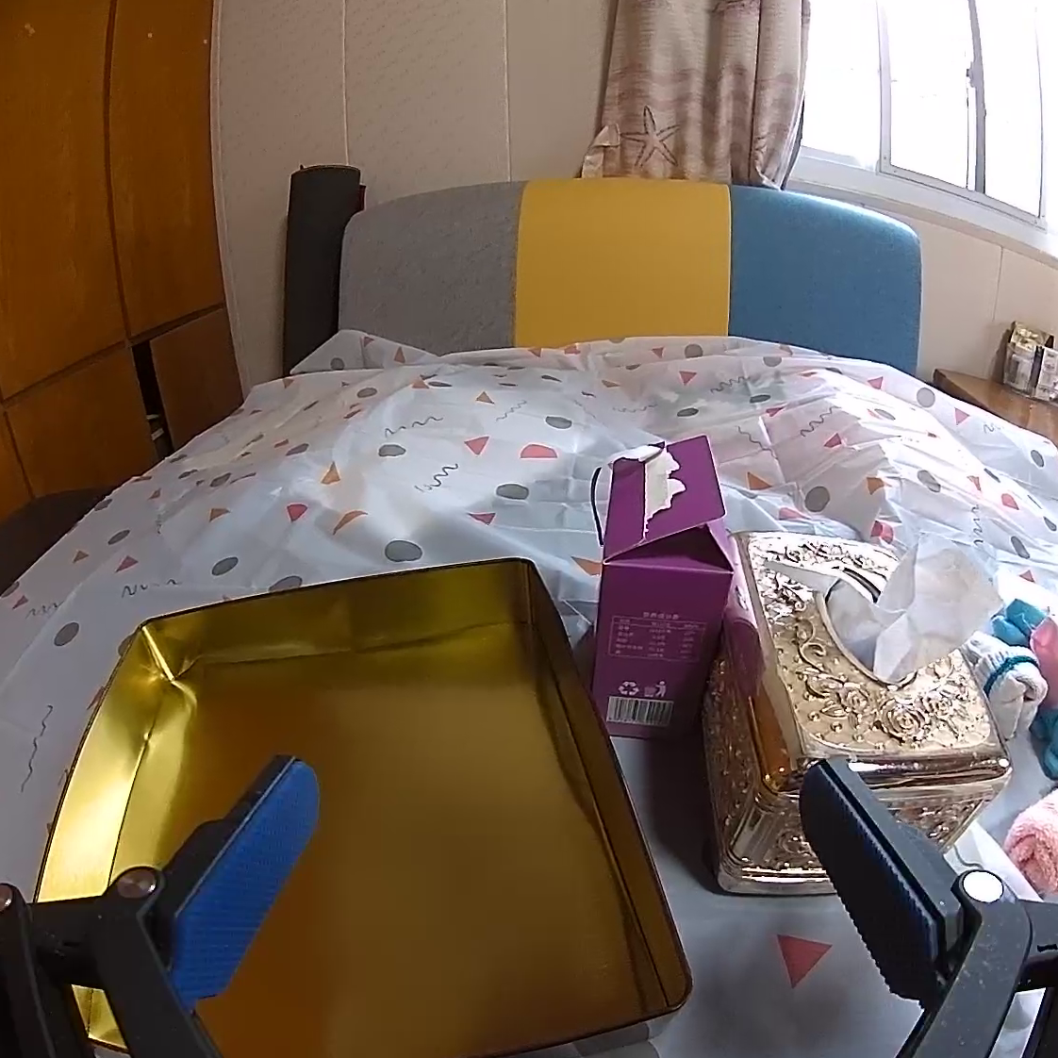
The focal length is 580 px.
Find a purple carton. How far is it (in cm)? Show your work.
Pixel: (664, 586)
Edge pixels: (601, 581), (729, 591)
Size in the image = √((729 - 601)² + (591 - 581)²) = 128 px
True size ≈ 5.8 cm
Distance = focal length · true size / size in the image = 580 · 5.8 / 128 = 26.3 cm
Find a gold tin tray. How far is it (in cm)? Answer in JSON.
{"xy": [470, 905], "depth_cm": 23.2}
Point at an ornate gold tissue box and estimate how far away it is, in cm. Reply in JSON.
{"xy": [789, 702], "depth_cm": 20.5}
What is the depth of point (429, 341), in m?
1.00
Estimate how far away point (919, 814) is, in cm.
18.6
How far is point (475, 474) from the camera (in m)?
0.56
